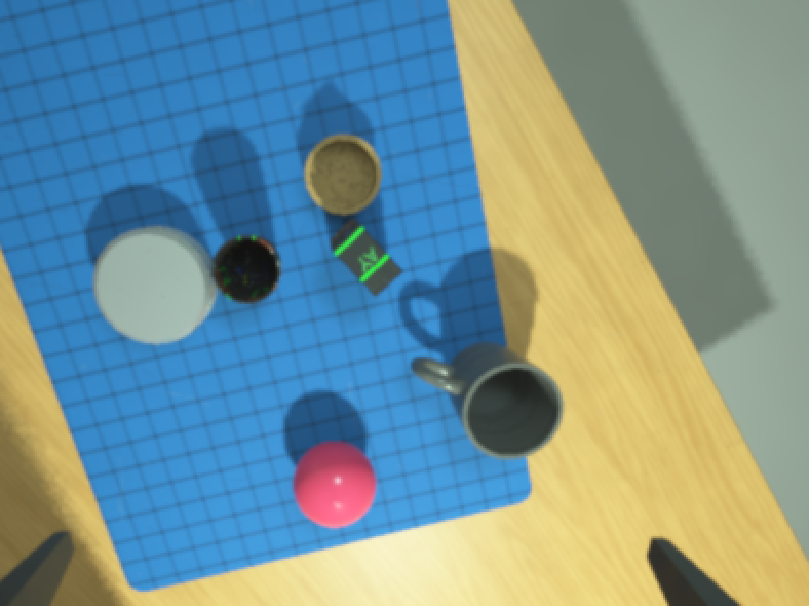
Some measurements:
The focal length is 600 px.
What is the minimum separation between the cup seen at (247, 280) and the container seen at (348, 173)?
1.7 inches.
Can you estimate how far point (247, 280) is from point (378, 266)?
4.9 inches.
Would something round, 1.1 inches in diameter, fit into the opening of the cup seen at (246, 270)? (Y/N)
Y.
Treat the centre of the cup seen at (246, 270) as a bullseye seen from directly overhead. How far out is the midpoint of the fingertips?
2.2 inches.
